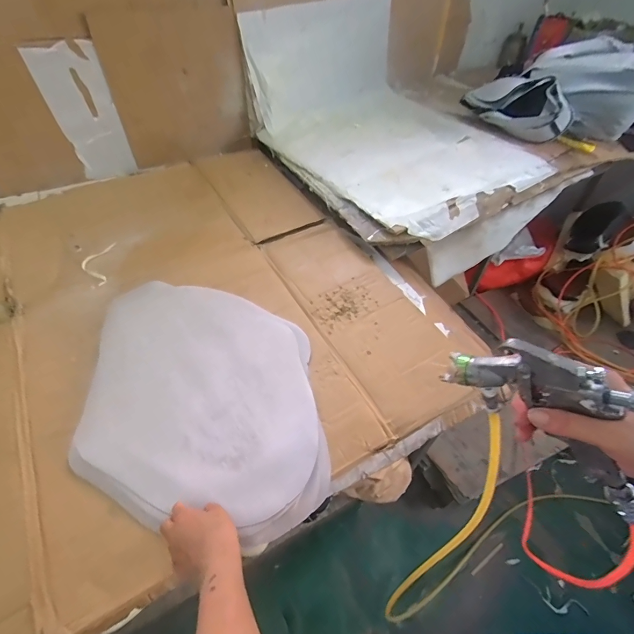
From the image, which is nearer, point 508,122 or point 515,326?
point 508,122

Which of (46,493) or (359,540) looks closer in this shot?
(46,493)

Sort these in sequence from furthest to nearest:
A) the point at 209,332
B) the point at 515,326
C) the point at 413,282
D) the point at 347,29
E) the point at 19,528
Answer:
the point at 515,326
the point at 347,29
the point at 413,282
the point at 209,332
the point at 19,528

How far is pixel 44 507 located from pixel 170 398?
0.755ft

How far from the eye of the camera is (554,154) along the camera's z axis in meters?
1.078

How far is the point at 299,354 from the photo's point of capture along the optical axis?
71.6 centimetres

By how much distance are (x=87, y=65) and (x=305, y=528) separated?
145.4 cm

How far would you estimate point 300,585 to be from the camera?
3.544ft

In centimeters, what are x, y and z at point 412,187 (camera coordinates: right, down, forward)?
(26.6, -35.9, 100.5)

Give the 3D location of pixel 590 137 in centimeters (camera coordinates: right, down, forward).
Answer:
(83.3, -54.6, 110.3)

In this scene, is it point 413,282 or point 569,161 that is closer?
point 413,282

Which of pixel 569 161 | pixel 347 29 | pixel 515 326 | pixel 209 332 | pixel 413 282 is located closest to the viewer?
pixel 209 332

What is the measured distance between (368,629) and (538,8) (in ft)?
7.111

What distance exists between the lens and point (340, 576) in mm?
1108

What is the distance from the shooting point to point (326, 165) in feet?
3.611

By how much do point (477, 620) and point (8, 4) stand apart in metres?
2.063

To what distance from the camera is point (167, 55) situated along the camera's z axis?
106.4 centimetres

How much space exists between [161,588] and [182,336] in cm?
42.6

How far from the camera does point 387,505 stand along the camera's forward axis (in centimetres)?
116.0

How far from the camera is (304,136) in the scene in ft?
3.918

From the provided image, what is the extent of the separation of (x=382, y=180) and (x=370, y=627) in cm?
128.8

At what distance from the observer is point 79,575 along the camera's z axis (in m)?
0.504

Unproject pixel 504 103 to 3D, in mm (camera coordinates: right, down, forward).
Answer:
(600, -684, 1160)
